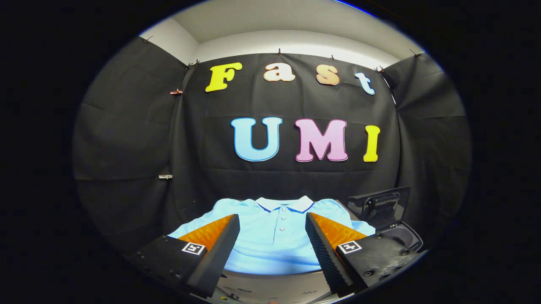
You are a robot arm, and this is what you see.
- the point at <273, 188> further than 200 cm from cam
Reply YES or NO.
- NO.
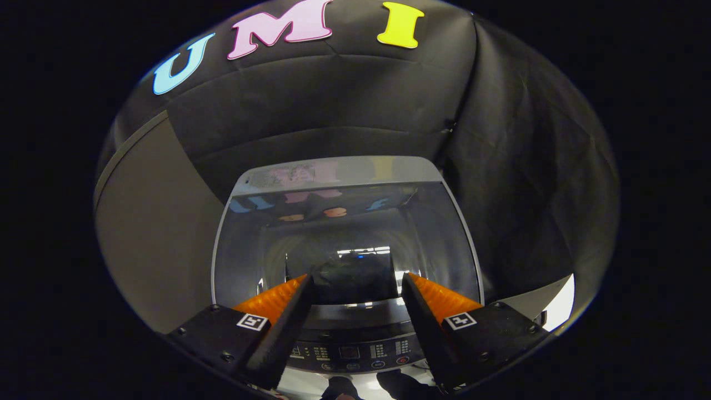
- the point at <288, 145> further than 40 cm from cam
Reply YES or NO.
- YES.
